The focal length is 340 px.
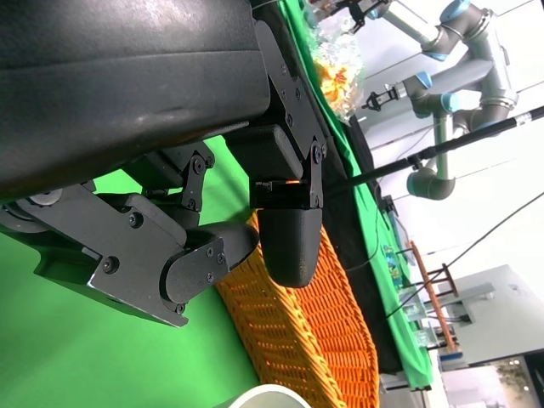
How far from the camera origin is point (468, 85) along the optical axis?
1538 mm

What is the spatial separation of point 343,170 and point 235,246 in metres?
0.826

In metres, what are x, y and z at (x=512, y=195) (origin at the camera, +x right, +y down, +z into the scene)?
(1.378, -0.054, 1.944)

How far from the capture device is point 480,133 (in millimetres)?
803

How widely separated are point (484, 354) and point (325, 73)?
3.868 ft

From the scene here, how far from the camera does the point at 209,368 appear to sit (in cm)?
29.2

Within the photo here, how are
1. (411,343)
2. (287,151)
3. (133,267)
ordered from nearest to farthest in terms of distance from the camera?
(133,267), (287,151), (411,343)

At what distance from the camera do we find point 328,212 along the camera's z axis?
94.3 cm

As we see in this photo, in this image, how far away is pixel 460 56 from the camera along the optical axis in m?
1.574

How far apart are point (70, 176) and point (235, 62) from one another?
0.152ft

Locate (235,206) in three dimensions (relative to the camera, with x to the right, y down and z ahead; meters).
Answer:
(-0.056, 0.001, 0.436)

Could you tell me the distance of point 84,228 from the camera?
2.91 inches

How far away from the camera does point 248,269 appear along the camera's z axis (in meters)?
0.294

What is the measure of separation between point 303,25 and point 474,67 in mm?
1040

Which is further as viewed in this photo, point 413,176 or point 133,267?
point 413,176

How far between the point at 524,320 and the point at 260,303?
141.5 centimetres

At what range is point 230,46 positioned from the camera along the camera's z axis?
0.265 feet

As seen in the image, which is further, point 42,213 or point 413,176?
point 413,176

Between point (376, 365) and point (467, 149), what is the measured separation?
1824 mm

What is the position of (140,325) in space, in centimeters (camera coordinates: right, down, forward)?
(-10.1, 8.9, 24.5)

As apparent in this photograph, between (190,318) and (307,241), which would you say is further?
(190,318)

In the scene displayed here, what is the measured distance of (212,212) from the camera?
382 millimetres

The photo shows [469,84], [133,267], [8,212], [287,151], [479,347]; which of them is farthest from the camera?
[469,84]
